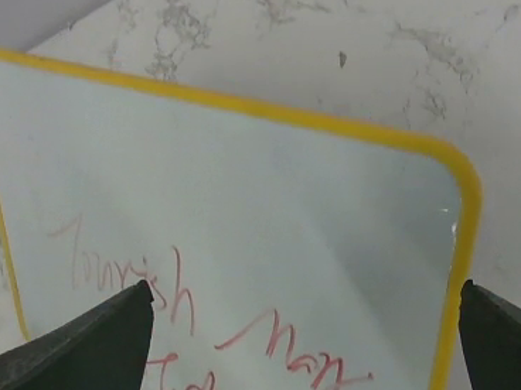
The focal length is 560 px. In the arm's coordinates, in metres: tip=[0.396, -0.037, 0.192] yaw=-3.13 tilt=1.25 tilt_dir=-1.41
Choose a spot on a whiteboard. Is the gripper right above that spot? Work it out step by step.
Whiteboard: at (300, 242)
Going straight down, the gripper lands at: (387, 336)
Error right in the picture ≈ -0.029 m
Error up in the picture ≈ 0.037 m
Picture right, in the arm's axes = (cos(yaw), sin(yaw)) = (cos(-3.13), sin(-3.13)) = (-1.000, -0.012)
Picture up, in the arm's axes = (-sin(yaw), cos(yaw)) = (0.012, -1.000)
Move = error right × picture right + error up × picture up = -0.029 × (-1.000, -0.012) + 0.037 × (0.012, -1.000) = (0.029, -0.037) m
Target = tip + move = (0.396, -0.037) + (0.029, -0.037) = (0.425, -0.074) m
Distance to move = √(0.029² + (-0.037)²) = 0.047 m
Lined up (within 0.02 m)? 0.047 ≥ 0.02, so no
